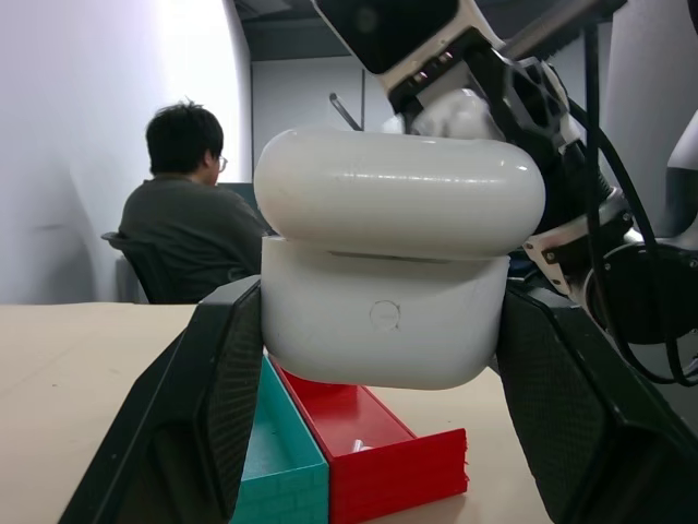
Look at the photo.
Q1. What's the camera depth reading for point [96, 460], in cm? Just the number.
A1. 5.7

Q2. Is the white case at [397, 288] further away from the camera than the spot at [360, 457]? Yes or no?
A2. No.

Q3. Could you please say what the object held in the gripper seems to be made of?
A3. It seems to be made of smooth, glossy plastic.

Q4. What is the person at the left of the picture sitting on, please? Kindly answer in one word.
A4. Chair

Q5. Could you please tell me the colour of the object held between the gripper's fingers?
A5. The held object is white.

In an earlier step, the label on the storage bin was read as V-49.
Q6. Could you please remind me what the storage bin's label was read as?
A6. It was V-49.

